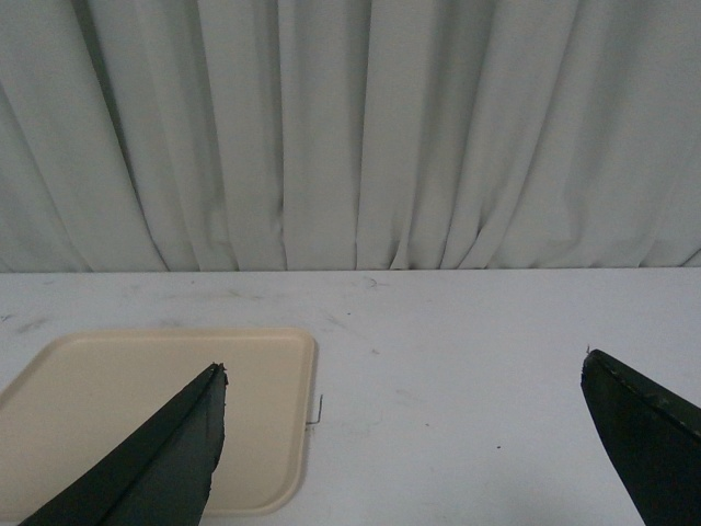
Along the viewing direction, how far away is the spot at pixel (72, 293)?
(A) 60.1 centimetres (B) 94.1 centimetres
A
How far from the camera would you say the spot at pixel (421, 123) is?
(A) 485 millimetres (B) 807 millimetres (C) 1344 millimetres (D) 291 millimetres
A
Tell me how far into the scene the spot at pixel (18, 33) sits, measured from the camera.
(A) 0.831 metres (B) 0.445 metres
B
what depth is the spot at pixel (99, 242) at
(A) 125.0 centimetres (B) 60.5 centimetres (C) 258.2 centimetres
B
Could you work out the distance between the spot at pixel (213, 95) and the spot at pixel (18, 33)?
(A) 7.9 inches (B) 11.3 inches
A
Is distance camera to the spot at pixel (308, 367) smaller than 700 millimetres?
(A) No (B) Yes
B
